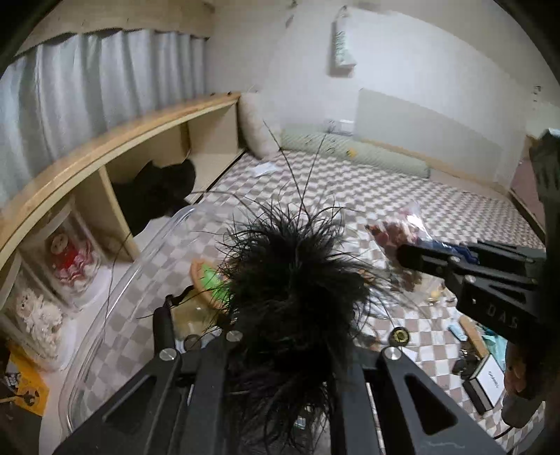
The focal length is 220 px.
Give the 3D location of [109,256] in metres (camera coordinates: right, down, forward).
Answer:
(-0.421, 0.040, 0.414)

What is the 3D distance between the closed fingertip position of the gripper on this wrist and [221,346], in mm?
58

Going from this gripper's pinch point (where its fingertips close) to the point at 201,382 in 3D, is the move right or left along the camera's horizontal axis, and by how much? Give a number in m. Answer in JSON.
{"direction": "left", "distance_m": 0.025}

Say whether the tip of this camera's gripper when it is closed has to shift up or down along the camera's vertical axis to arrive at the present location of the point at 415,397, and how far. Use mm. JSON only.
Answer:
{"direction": "down", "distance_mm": 21}

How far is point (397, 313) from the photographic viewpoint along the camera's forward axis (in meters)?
0.423

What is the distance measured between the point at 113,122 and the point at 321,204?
0.814 meters

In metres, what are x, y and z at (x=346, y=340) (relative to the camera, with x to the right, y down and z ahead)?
(0.028, 0.041, 0.079)

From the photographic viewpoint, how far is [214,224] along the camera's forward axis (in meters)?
0.587

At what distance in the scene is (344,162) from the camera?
3.329ft

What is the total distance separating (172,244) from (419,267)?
53.6cm

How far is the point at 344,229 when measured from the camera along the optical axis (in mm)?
609

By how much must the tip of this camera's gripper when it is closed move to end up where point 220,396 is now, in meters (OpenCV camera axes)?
(-0.017, 0.013, -0.080)

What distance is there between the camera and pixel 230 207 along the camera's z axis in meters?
0.654

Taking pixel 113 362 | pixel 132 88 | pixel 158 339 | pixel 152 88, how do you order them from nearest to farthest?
pixel 158 339
pixel 113 362
pixel 132 88
pixel 152 88

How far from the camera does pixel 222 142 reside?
35.42 inches

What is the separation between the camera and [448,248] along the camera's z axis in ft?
0.400

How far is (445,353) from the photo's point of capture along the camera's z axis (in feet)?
1.055

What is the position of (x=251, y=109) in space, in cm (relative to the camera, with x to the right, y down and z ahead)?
(-11.4, -55.9, 79.3)

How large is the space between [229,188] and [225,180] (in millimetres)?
68

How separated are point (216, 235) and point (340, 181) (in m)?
0.583

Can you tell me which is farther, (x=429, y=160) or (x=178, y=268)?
(x=429, y=160)

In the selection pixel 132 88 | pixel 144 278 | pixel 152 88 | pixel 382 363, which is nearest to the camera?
pixel 382 363

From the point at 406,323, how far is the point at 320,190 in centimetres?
56.7

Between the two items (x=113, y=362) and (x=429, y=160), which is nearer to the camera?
(x=113, y=362)

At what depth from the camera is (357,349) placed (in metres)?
0.075

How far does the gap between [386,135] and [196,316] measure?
1272 mm

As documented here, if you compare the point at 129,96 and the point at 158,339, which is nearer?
the point at 158,339
